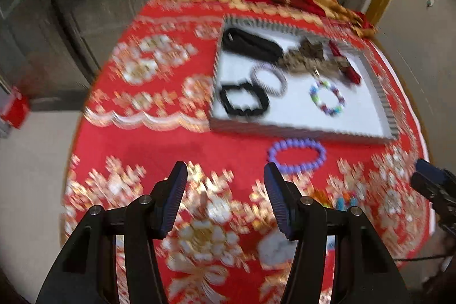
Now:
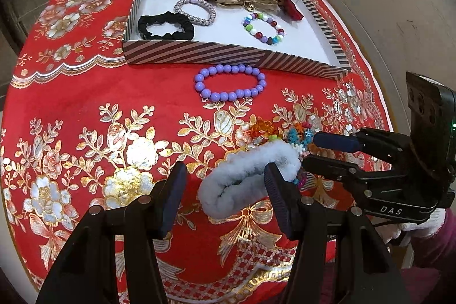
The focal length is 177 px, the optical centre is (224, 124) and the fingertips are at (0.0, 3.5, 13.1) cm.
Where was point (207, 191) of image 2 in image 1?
[266, 245]
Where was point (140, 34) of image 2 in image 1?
[222, 103]
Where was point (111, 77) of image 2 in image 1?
[194, 139]
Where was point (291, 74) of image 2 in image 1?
[347, 145]
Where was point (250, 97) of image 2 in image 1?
[311, 170]
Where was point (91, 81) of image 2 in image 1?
[175, 139]
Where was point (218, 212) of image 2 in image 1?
[271, 261]
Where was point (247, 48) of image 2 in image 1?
[316, 130]
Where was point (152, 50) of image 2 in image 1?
[234, 123]
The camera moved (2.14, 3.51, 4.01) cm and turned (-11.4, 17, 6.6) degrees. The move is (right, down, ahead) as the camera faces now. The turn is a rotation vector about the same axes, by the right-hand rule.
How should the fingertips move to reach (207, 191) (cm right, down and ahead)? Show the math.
In image 1: (266, 245)
Lens distortion: too large to triangulate
Depth by eye ~ 11.7 cm
Right of the camera ~ -1.2 cm
Down from the camera ~ 4.7 cm
Offset = (right, down, depth) - fingertips = (-1.2, 4.7, 11.7) - (0.0, 3.5, 13.1) = (-1.2, 1.2, -1.4) cm
If I closed now, would that point be between the fingertips? yes
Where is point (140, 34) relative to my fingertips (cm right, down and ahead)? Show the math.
In image 1: (222, 103)
Lens distortion: too large to triangulate
Depth by eye ~ 16.9 cm
Right of the camera ~ -9.7 cm
Down from the camera ~ -10.5 cm
Offset = (right, down, depth) - fingertips = (-9.7, -10.5, 16.9) - (0.0, 3.5, 13.1) = (-9.7, -14.0, 3.8) cm
If I closed now, would that point be between the fingertips? no
